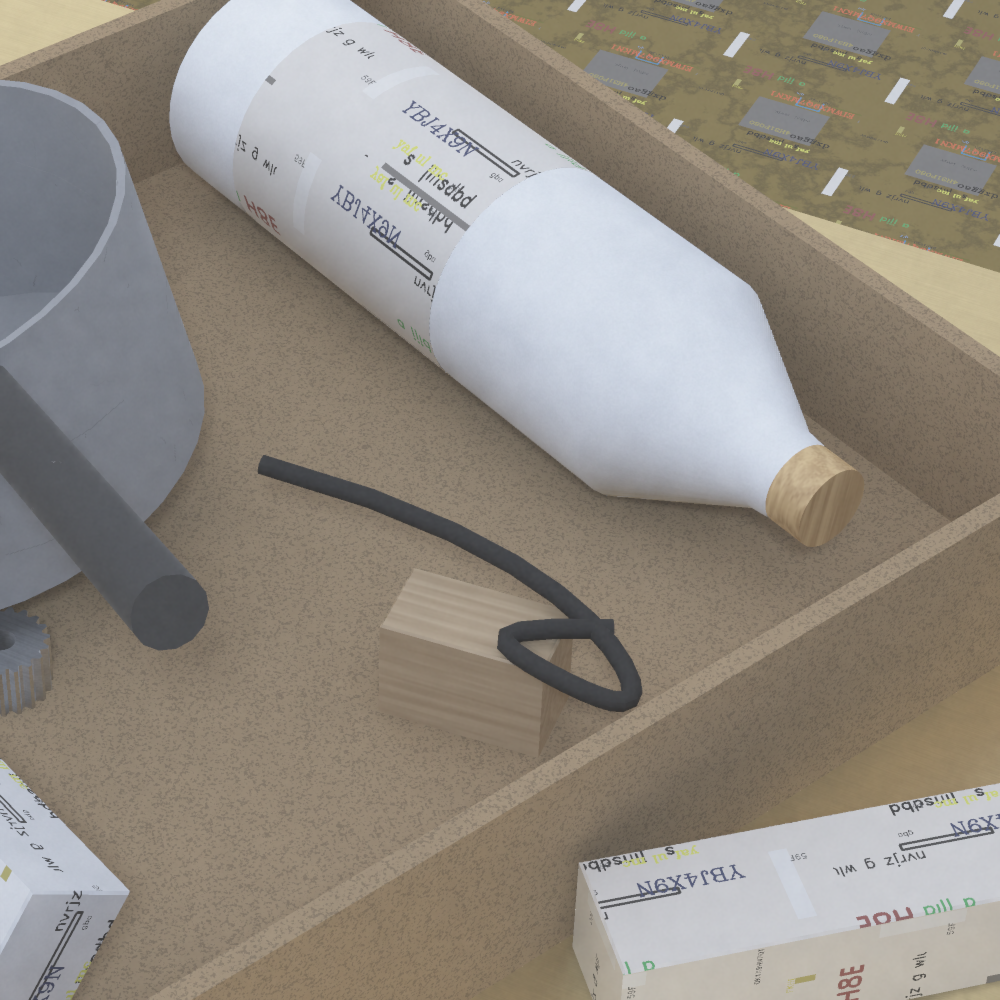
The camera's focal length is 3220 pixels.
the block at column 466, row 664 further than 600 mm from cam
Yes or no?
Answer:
Yes.
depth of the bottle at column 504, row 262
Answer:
About 1100 mm from the camera.
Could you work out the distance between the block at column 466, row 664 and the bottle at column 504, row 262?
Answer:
Estimated: 157 mm.
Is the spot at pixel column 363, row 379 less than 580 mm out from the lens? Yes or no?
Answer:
No.
